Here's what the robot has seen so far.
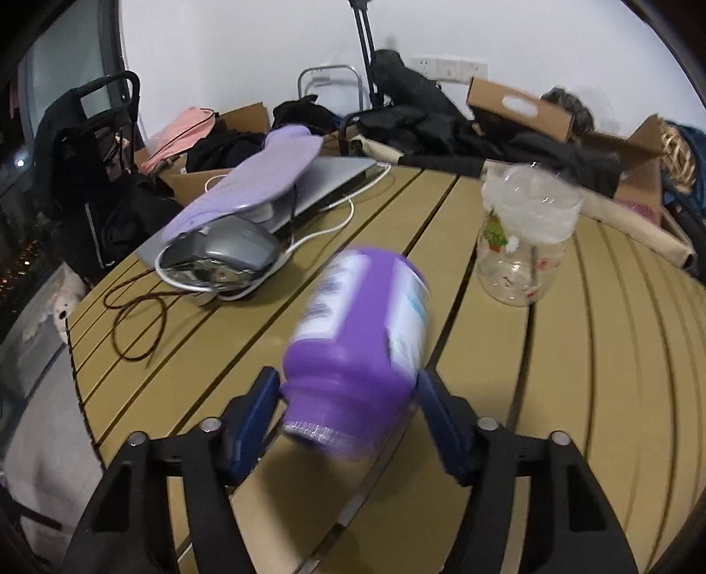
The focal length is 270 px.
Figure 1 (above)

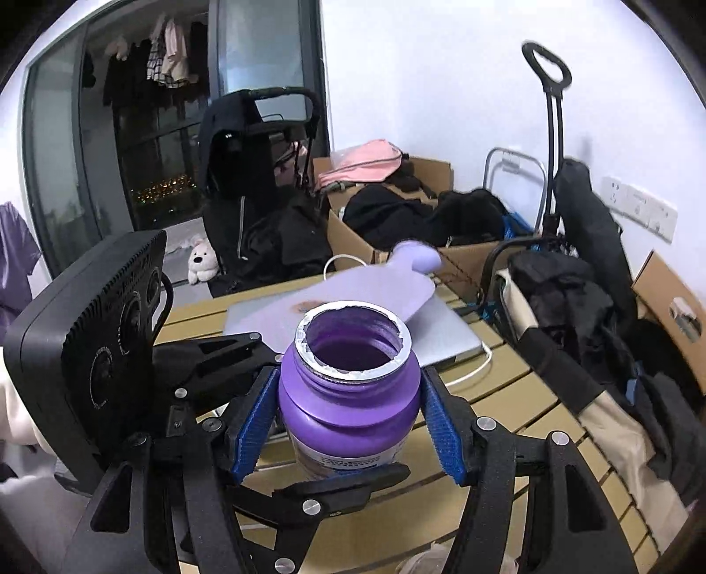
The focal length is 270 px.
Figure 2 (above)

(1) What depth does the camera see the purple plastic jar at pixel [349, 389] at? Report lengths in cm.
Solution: 9.2 cm
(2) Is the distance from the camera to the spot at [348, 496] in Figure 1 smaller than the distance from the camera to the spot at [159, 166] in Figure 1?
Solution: yes
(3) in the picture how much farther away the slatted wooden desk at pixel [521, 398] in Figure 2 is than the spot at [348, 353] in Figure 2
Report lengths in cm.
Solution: 11.8 cm
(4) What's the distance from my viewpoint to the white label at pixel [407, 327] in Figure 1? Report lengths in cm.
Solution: 12.2 cm
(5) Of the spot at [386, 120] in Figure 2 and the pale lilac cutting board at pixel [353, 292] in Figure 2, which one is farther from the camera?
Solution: the spot at [386, 120] in Figure 2
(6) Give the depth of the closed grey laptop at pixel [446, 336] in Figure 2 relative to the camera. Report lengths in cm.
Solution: 31.5 cm
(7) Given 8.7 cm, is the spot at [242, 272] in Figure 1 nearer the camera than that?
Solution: no
